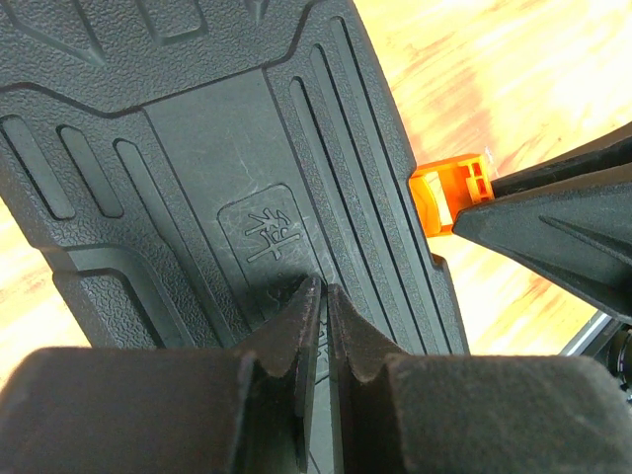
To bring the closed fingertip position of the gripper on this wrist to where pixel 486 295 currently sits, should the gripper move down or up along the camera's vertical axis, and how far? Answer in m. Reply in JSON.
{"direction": "down", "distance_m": 0.021}

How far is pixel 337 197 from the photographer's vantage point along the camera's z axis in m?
0.149

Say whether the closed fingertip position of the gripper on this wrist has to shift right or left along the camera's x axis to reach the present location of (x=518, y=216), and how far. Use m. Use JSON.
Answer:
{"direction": "right", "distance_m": 0.083}

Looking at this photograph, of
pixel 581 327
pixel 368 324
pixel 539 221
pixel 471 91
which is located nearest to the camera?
pixel 368 324

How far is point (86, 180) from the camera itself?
112 mm

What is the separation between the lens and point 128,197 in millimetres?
117

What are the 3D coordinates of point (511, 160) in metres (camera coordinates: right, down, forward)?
(0.134, -0.057, 0.272)

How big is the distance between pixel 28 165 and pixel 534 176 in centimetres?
19.1

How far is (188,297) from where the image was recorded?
128mm

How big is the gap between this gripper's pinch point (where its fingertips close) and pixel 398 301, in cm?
3.8

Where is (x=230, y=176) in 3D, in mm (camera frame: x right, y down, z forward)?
(-31, -22, 130)

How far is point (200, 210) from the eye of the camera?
127 mm

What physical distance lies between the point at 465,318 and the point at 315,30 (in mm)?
213

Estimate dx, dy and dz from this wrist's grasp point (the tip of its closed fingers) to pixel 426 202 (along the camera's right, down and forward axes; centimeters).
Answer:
(4.9, -3.6, 3.1)

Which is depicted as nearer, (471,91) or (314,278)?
(314,278)

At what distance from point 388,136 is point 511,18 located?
0.178 metres

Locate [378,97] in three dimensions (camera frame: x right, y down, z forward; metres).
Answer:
(0.023, -0.058, 0.155)

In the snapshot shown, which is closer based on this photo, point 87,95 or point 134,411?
point 134,411

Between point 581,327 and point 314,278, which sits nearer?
point 314,278

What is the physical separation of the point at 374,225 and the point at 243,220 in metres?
0.055

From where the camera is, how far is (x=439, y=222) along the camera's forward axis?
18.4 centimetres

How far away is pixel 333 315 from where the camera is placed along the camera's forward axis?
106 mm

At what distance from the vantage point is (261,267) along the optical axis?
5.41 inches

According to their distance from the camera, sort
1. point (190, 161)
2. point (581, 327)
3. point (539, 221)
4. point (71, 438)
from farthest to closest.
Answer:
point (581, 327), point (539, 221), point (190, 161), point (71, 438)

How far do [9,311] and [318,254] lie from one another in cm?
13.9

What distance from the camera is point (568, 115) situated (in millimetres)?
290

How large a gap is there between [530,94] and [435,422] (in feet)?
0.999
